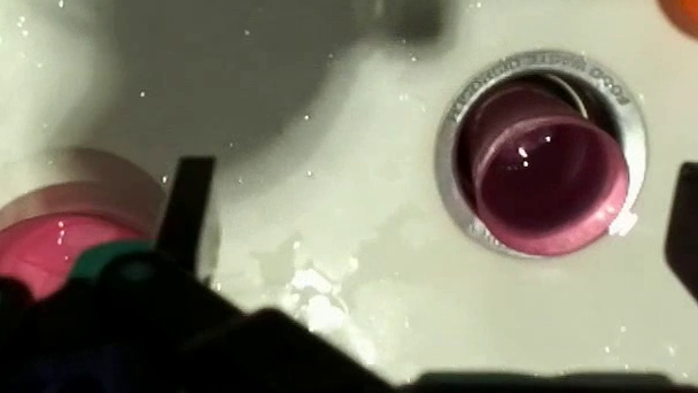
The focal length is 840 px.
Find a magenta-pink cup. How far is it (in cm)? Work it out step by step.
Location: (549, 170)
Endpoints: (464, 122), (608, 226)
Apparent size = √((608 − 464)² + (226 − 122)²) = 178 px
True size ≈ 9.1 cm
Depth = focal length × true size / apparent size = 840 × 9.1 / 178 = 42.9 cm
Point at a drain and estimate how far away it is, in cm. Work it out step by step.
Location: (544, 82)
Endpoints: (435, 153), (645, 153)
Apparent size = 645 − 435 = 210 px
True size ≈ 11.1 cm
Depth = focal length × true size / apparent size = 840 × 11.1 / 210 = 44.4 cm
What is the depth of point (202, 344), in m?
0.092
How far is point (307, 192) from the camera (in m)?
0.446
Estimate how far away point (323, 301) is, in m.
0.456
